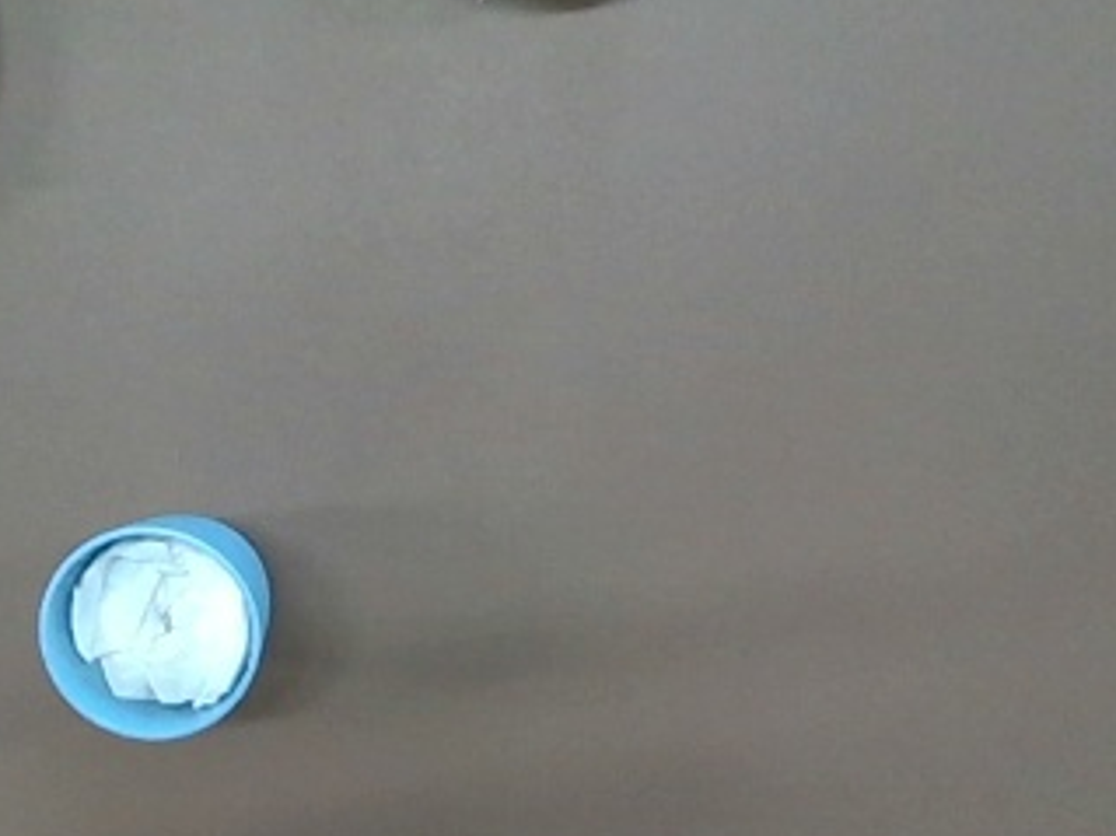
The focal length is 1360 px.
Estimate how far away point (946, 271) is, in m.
0.57
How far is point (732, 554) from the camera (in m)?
0.59
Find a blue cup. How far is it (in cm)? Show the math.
Position in the image: (148, 722)
Edges: (40, 627), (264, 627)
Apparent size = 264 − 40 = 224 px
True size ≈ 8.1 cm
Depth = focal length × true size ÷ apparent size = 1360 × 8.1 ÷ 224 = 49.2 cm
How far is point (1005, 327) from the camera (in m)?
0.57
